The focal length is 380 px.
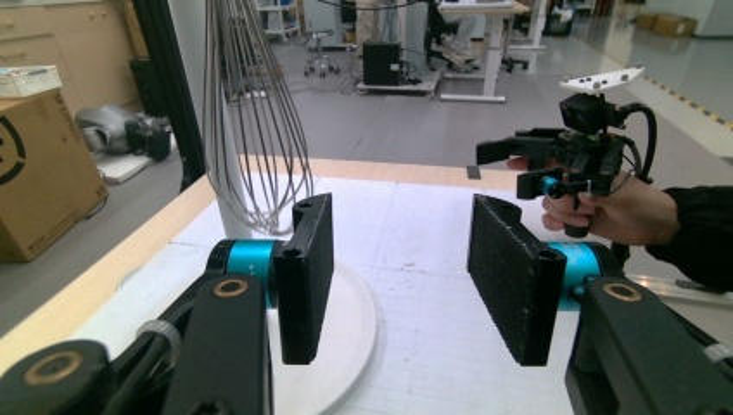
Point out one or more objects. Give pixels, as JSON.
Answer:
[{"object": "whisk", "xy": [249, 111]}]

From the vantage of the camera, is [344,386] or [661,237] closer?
[344,386]

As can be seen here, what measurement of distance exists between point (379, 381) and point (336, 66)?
12.904 feet

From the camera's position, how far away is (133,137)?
217.6 centimetres

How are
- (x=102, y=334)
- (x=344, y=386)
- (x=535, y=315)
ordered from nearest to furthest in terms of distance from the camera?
(x=535, y=315) → (x=344, y=386) → (x=102, y=334)

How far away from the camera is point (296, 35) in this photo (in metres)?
4.97

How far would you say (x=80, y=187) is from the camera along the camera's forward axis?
1.71 m

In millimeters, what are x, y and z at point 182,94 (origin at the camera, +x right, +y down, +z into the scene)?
(-633, -390, 1283)

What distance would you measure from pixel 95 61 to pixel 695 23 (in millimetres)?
6015

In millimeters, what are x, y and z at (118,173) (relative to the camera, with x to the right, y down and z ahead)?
(-1331, -182, 1998)

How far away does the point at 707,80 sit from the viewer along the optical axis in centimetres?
320.5

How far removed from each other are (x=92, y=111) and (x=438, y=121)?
2118 mm

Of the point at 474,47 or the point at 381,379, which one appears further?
the point at 474,47

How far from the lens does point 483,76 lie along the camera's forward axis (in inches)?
138.59

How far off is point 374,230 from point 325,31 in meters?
4.50

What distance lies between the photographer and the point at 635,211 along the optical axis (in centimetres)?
35.3

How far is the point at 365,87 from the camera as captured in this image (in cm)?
315.6

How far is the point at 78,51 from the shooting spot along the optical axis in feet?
8.10
